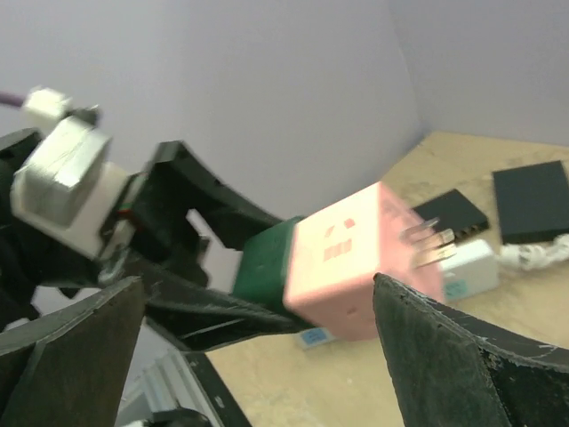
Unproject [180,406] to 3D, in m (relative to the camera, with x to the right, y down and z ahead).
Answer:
(-0.174, 0.323, 0.630)

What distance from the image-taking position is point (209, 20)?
0.61 metres

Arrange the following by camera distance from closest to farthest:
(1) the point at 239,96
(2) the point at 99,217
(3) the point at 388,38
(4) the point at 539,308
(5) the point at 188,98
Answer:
(2) the point at 99,217, (4) the point at 539,308, (5) the point at 188,98, (1) the point at 239,96, (3) the point at 388,38

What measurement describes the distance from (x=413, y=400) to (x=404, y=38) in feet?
2.75

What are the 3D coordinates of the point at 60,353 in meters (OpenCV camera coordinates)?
(-0.050, 0.031, 0.082)

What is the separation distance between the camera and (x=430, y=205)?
695 mm

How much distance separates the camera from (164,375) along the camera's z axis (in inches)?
27.45

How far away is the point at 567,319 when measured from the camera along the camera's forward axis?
0.48m

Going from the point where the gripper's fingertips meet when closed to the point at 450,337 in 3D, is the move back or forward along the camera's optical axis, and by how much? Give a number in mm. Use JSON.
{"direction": "back", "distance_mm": 59}

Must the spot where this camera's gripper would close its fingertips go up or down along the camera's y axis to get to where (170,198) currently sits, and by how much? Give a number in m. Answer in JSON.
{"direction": "up", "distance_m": 0.038}

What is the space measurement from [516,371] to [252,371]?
605 mm

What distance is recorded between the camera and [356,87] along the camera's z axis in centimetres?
80.2

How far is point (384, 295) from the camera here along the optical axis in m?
0.14

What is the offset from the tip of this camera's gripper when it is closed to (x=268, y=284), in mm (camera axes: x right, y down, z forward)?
(1, 14, 82)

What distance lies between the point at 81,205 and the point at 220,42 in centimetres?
51.2

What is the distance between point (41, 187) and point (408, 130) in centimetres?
85.9

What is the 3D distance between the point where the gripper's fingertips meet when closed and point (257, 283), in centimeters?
9.1

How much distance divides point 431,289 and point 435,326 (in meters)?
0.11

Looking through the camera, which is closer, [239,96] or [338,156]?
[239,96]

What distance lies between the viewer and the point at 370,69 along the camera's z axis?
0.81 m

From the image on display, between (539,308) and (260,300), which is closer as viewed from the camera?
(260,300)

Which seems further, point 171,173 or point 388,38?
point 388,38

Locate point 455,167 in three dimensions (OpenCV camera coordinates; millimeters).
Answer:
(337, -90, 785)

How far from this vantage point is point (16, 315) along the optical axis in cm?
25.9

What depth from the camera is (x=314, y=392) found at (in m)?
0.55

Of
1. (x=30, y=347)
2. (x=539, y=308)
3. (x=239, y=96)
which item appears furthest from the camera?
(x=239, y=96)

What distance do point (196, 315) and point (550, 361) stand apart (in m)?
0.20
